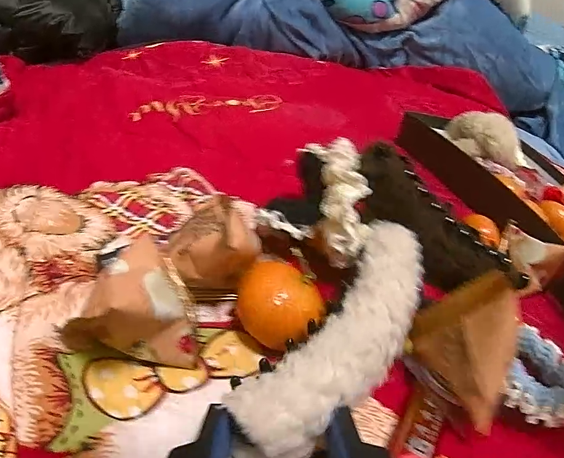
<question>Which is the more faraway one, the point at column 440, row 319 or the point at column 366, row 84?</question>
<answer>the point at column 366, row 84</answer>
<question>If you measured straight from the point at column 440, row 319 to the point at column 305, row 12 with a ruler, what would you get?</question>
<answer>approximately 0.674 meters</answer>
<question>Which is further into the scene, the point at column 178, row 93 or the point at column 10, row 407?</question>
<answer>the point at column 178, row 93</answer>
